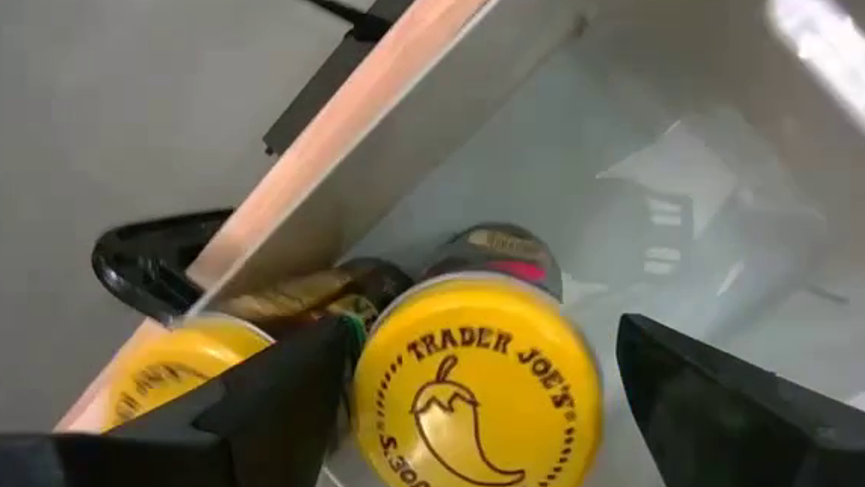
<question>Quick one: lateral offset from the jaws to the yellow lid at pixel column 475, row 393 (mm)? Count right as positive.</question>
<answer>-5</answer>
